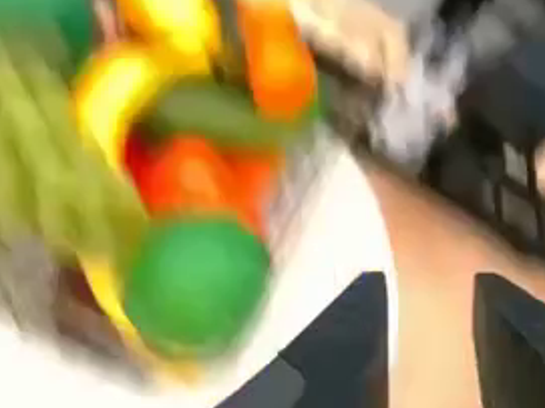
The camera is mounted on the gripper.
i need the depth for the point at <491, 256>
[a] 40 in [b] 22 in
[b]
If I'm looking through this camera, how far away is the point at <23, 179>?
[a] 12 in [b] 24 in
[a]
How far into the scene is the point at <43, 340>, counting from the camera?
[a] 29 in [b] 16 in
[b]
